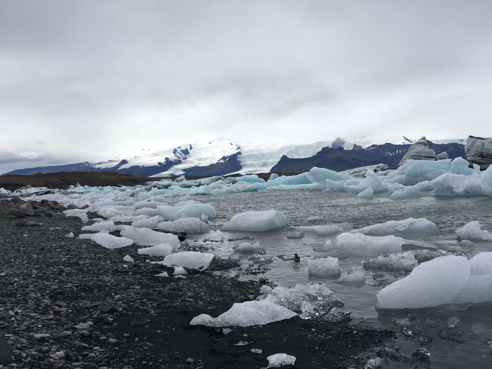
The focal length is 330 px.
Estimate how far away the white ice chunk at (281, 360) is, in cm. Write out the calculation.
Endpoints: (268, 361), (295, 358)
True span ≈ 20.2 cm
Span in pixels = √((295 - 268)² + (361 - 358)²) = 27 px
Distance = focal length · true span / span in pixels = 330 · 20.2 / 27 = 246.9 cm
